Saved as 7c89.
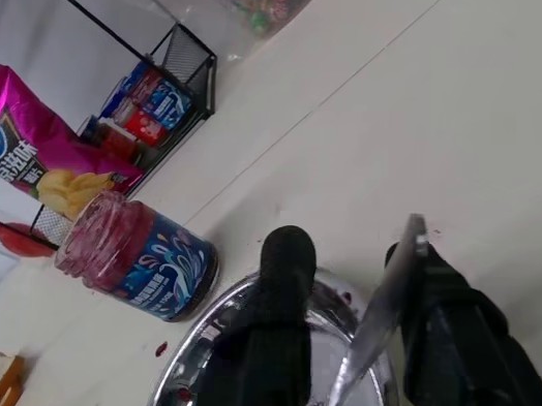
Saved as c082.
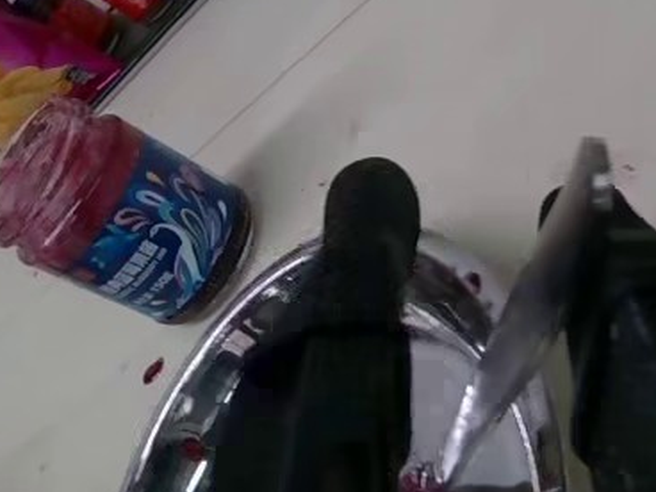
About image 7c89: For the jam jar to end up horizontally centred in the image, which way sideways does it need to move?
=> right
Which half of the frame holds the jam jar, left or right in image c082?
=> left
